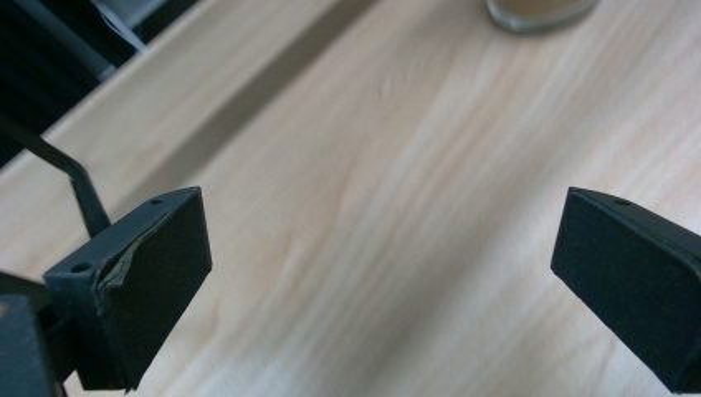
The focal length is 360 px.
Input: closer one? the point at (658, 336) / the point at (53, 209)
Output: the point at (658, 336)
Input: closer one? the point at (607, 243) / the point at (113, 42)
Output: the point at (607, 243)
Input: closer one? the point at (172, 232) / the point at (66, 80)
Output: the point at (172, 232)
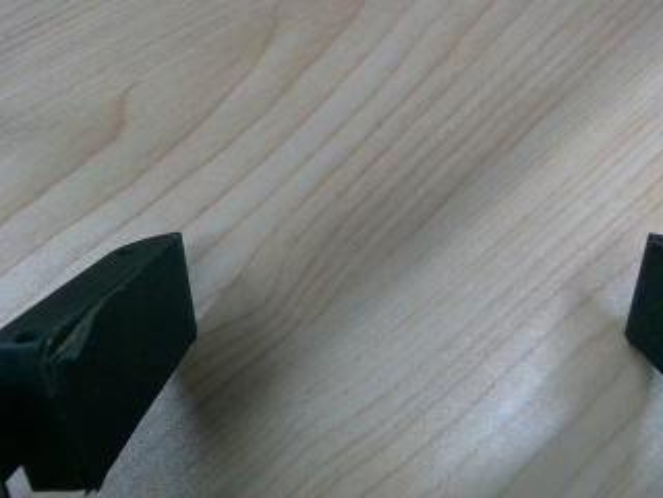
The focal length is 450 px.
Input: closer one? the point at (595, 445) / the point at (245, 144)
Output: the point at (595, 445)
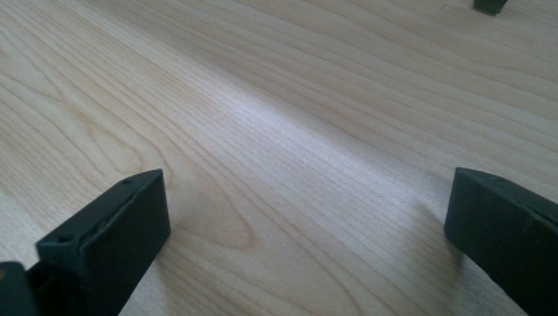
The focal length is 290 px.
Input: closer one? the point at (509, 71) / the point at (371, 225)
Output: the point at (371, 225)
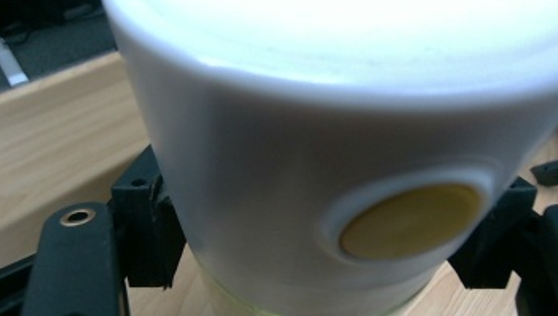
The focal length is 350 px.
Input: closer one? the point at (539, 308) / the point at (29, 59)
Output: the point at (539, 308)
